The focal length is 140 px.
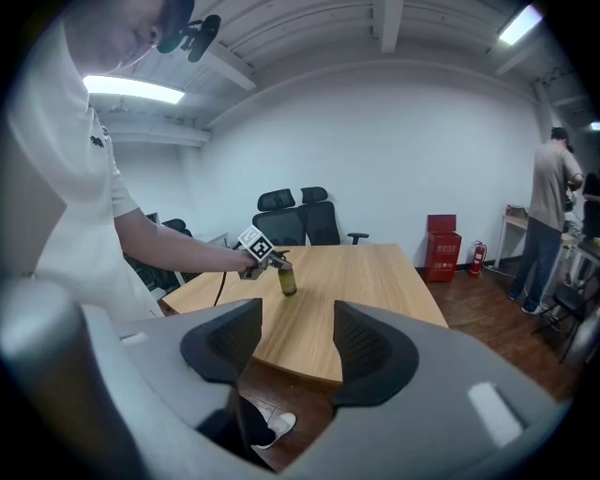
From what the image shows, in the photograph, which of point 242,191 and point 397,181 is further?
point 242,191

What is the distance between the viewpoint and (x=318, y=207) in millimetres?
1350

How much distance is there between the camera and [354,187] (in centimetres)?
130.9

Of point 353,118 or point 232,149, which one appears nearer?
point 353,118

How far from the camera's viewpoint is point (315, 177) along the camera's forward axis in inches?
54.06

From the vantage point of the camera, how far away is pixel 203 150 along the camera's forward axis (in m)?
1.545

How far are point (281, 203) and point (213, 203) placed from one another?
1.271 metres

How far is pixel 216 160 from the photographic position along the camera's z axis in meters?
1.554

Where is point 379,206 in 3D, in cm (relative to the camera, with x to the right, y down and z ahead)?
(76.8, -30.4, 129.9)

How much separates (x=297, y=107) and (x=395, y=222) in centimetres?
155.4

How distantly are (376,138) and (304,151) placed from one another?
717 mm

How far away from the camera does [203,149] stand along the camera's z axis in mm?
1542

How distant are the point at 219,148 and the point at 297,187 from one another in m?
1.174

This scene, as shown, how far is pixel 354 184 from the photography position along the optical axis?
1.302m

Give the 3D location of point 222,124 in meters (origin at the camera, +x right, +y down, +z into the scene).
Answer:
(-1.005, -1.435, 1.380)

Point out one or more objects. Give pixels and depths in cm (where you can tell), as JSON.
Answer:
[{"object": "bottle", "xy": [288, 280], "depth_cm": 46.2}, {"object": "red box", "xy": [442, 247]}, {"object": "fire extinguisher", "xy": [477, 255]}]

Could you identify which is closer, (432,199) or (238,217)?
(432,199)

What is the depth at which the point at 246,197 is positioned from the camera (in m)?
1.612
